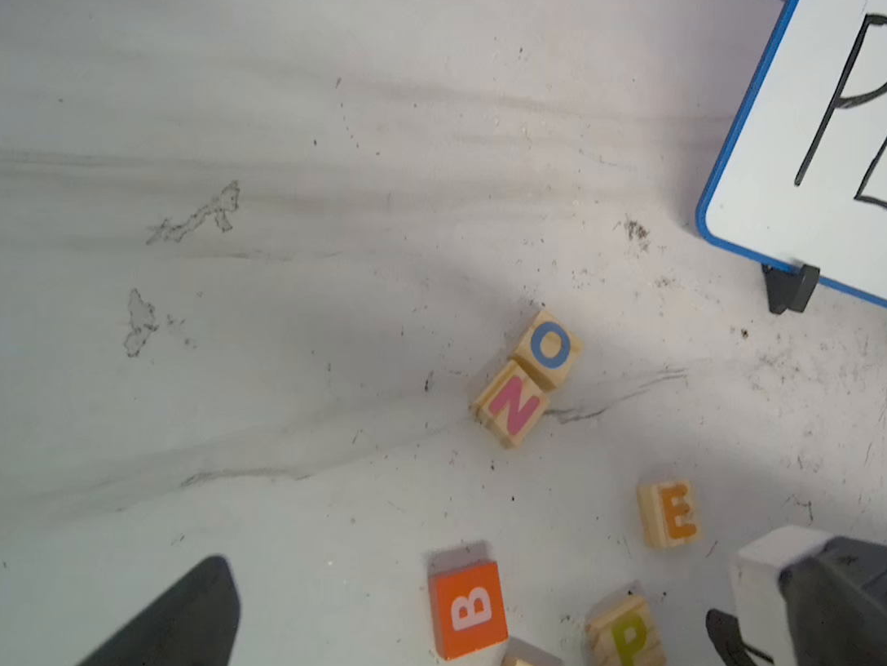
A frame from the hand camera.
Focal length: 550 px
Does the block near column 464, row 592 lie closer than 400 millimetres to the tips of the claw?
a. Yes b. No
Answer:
a
